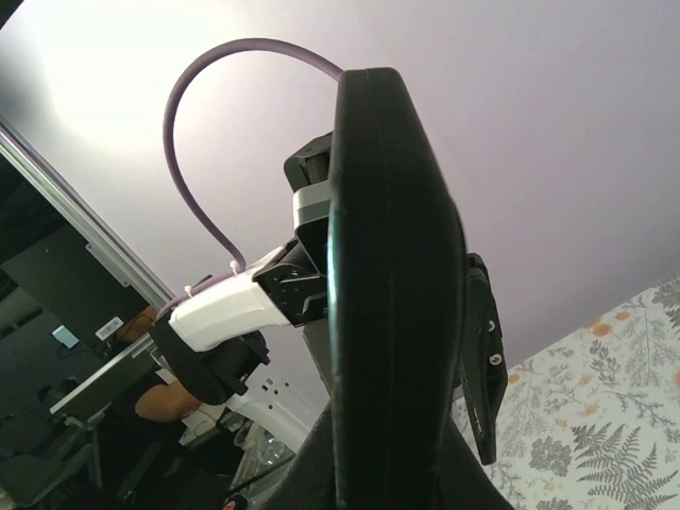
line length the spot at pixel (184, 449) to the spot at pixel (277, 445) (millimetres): 570
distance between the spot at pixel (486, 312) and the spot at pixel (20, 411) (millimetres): 4087
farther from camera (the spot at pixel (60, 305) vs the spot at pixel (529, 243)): spot at pixel (60, 305)
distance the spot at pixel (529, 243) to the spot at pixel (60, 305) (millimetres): 900
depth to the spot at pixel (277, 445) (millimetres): 1108
